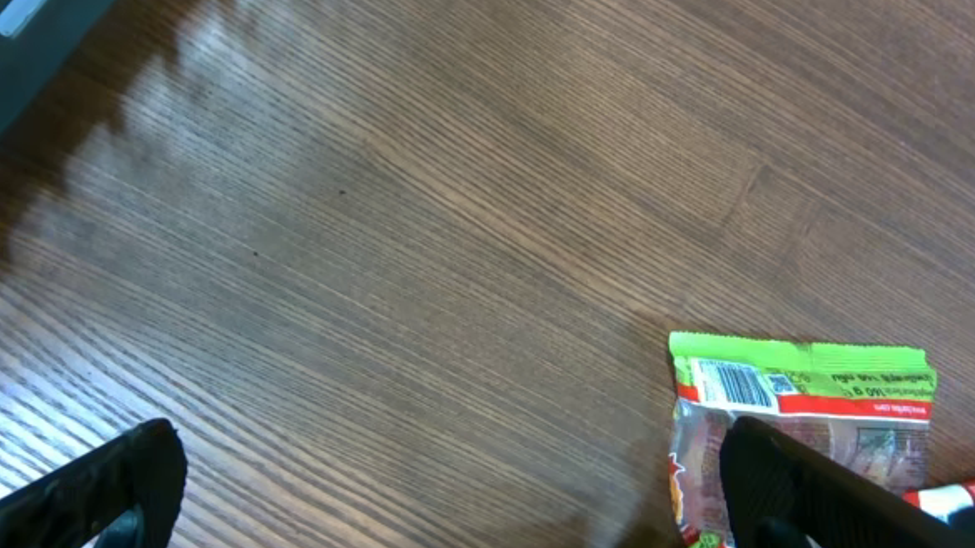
**Question:** The barcode label located at column 730, row 383 right of the gripper?
A. Yes B. No
**Answer:** A

**Question:** How far must you still advance to be level with the barcode label located at column 730, row 383?
A. 73 mm B. 132 mm
**Answer:** B

